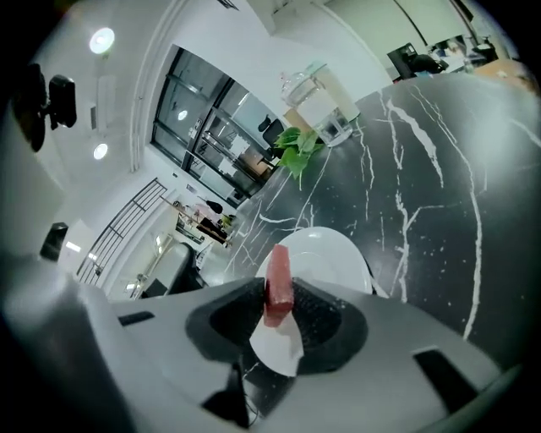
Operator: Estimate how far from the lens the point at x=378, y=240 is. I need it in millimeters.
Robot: 96 mm
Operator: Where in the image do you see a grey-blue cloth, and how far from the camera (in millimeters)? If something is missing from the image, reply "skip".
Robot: skip
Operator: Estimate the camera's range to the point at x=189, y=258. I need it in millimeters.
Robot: 138 mm
